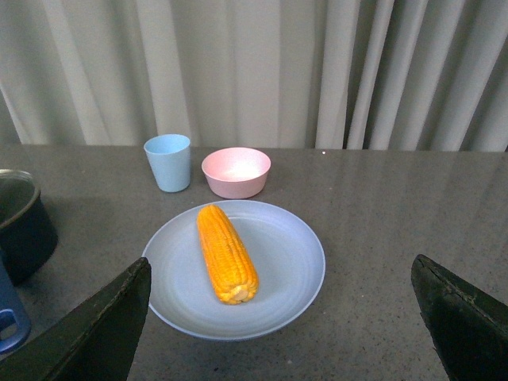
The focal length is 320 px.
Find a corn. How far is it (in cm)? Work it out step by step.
Location: (227, 252)
Opposite edges: (204, 261), (244, 246)
Size in pixels = sqrt((244 - 204)^2 + (261 - 246)^2) = 43 px
Physical size: about 5.0 cm
Depth = focal length * physical size / size in pixels = 320 * 5.0 / 43 = 37.2 cm
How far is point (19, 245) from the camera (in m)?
0.382
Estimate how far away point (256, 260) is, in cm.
41.5
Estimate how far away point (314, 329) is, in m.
0.339
